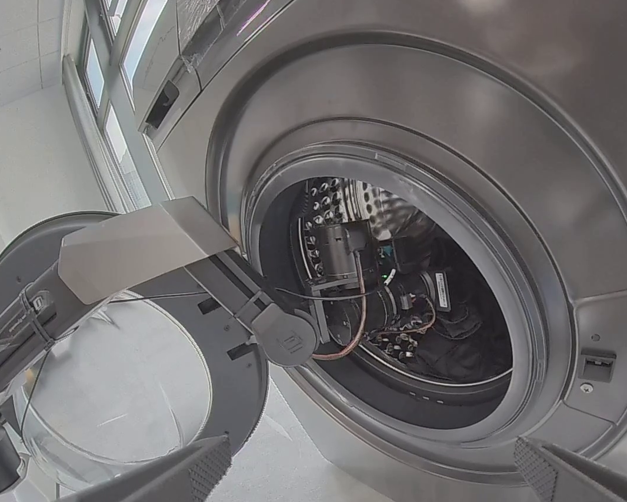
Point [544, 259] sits 5.3 inches from the camera.
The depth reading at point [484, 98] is 4.8 inches.
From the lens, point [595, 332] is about 4.8 inches away.
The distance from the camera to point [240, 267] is 10.8 inches.
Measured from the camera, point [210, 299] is 15.3 inches away.
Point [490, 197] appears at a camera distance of 5.7 inches.
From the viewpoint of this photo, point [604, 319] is 4.6 inches away.
